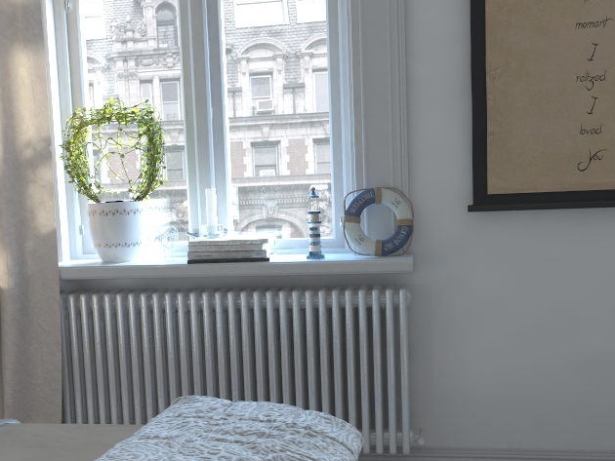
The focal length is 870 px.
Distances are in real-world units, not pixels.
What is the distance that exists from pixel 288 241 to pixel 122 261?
0.58 metres

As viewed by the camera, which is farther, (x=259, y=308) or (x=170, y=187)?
(x=170, y=187)

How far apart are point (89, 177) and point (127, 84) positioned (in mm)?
367

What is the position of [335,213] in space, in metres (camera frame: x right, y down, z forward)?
(0.10, -0.06, 3.03)

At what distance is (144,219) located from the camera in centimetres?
300

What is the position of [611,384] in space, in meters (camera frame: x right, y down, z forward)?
(0.98, 0.50, 2.84)

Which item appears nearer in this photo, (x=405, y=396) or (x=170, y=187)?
(x=405, y=396)

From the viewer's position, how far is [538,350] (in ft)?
9.41

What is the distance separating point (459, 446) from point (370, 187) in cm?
93

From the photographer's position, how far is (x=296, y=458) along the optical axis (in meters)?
1.34

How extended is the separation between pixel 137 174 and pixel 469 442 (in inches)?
59.2

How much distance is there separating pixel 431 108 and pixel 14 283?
1491mm

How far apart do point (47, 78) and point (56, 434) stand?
1.73 metres

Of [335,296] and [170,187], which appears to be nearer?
[335,296]

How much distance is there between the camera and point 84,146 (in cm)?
314

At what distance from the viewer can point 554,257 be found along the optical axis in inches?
112

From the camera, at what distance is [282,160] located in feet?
10.1

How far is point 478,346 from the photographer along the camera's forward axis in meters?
2.89

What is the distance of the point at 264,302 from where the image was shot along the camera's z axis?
9.42 feet

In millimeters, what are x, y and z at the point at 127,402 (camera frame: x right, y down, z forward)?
(-620, 591, 2926)

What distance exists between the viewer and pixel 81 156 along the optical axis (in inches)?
124
